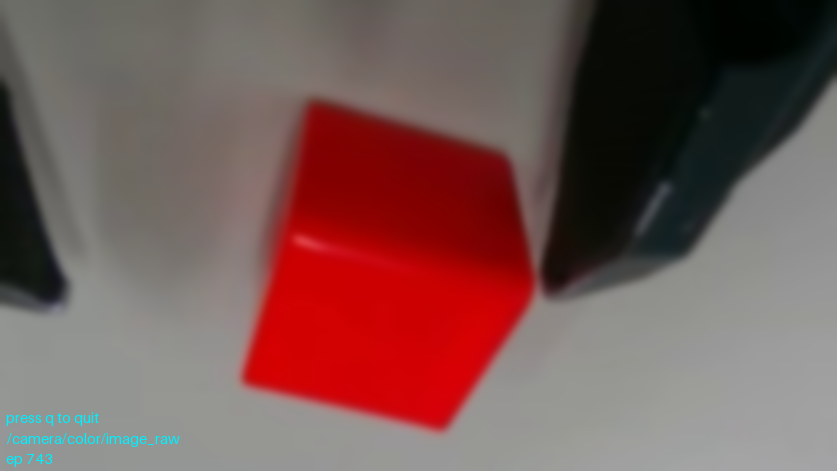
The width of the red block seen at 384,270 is 31 mm.
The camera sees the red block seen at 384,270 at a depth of 83 mm.
